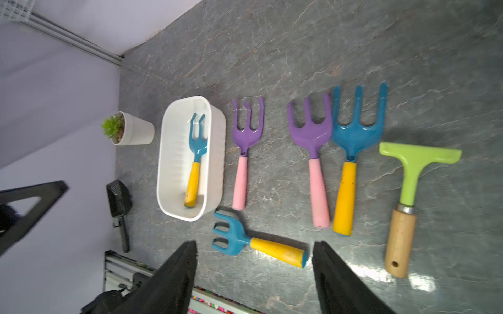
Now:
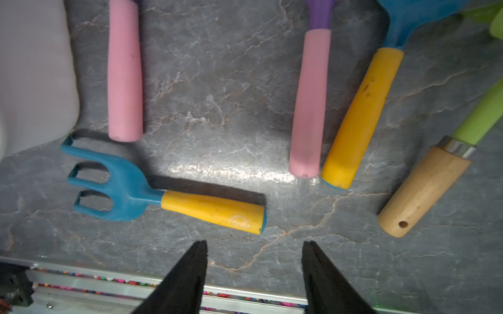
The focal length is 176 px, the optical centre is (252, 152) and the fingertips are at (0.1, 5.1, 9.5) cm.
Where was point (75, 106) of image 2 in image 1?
[220, 196]
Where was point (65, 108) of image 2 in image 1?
[217, 197]
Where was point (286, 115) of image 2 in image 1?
[309, 195]
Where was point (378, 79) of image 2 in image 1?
[346, 175]
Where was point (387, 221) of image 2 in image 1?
[387, 263]
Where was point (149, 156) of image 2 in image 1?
[246, 218]
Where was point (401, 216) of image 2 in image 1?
[391, 257]
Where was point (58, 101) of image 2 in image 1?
[217, 194]
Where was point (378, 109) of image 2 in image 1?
[351, 189]
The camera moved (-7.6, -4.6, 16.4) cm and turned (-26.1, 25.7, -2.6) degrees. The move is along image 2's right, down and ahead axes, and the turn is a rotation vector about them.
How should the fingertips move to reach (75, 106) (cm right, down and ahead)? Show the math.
In image 1: (220, 196)
Lens distortion: small
Corrected for the turn = (220, 196) rotated by (26.1, -25.7, 2.6) degrees = (123, 110)
Shift in x = 123 − 75 = 48 px
Pixels from centre = 123 − 252 = -129 px
Depth = (focal length × move right − pixels from centre × move ahead) ÷ shift = (176 × (-7.6) − (-129) × 16.4) ÷ 48 = (-1337.6 − (-2115.6)) ÷ 48 = 778 ÷ 48 = 16.2 cm
Right of the camera ≈ -16.4 cm
Down from the camera ≈ -3.9 cm
Offset = (right, down, depth) − fingertips = (-16.4, -3.9, 16.2) − (0.1, 5.1, 9.5) = (-16.5, -9.0, 6.7) cm
Between the fingers? no
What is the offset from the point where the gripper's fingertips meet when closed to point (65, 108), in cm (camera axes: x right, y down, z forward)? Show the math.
In image 1: (217, 197)
Lens distortion: small
Corrected for the turn = (217, 197) rotated by (26.1, -25.7, 2.6) degrees = (119, 111)
Shift in x = 119 − 65 = 54 px
Pixels from centre = 119 − 252 = -133 px
Depth = (focal length × move right − pixels from centre × move ahead) ÷ shift = (176 × (-7.6) − (-133) × 16.4) ÷ 54 = (-1337.6 − (-2181.2)) ÷ 54 = 843.6 ÷ 54 = 15.6 cm
Right of the camera ≈ -16.6 cm
Down from the camera ≈ -3.7 cm
Offset = (right, down, depth) − fingertips = (-16.6, -3.7, 15.6) − (0.1, 5.1, 9.5) = (-16.7, -8.8, 6.1) cm
Between the fingers? no
